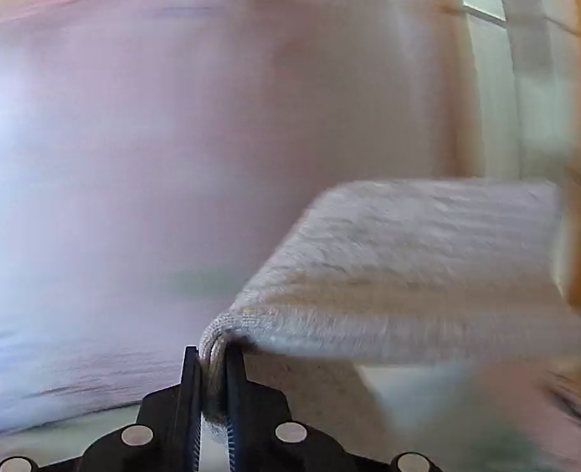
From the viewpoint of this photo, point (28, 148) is 23.5 cm away.
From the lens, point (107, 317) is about 27.1 cm away.
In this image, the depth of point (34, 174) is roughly 23.7 cm.
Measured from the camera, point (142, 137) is 25.6 cm away.
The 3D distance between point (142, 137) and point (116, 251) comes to 8.3 cm.
